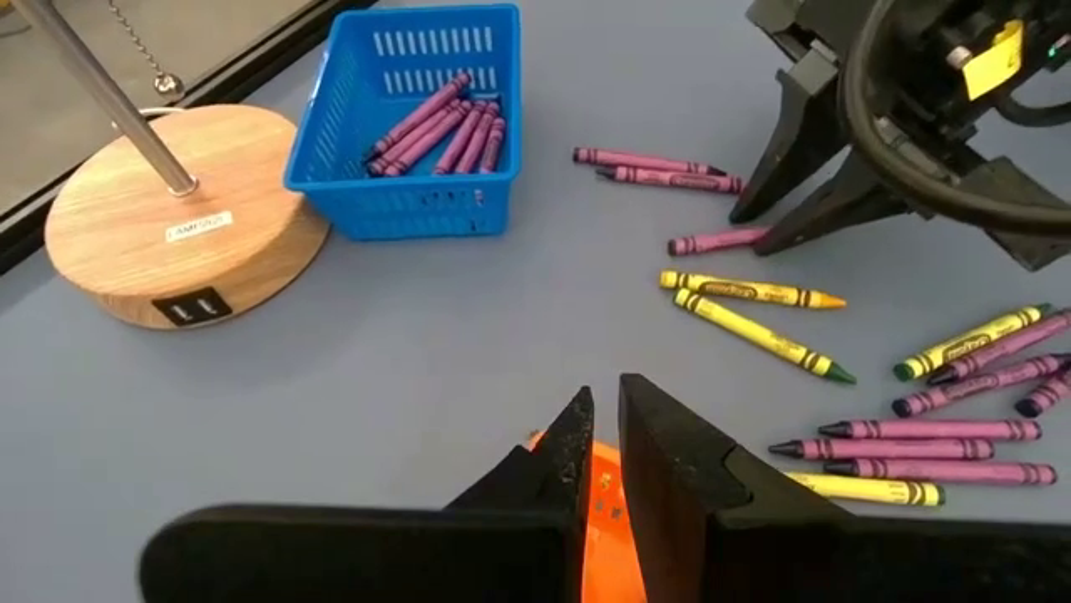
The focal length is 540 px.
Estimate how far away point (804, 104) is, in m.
0.26
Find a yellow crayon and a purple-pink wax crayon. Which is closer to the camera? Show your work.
Yellow crayon: at (815, 362), depth ≈ 25.1 cm
Purple-pink wax crayon: at (696, 243), depth ≈ 28.9 cm
Comparison: 25.1 < 28.9
Closer: yellow crayon
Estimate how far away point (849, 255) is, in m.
0.29
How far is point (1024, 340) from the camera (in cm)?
25.2
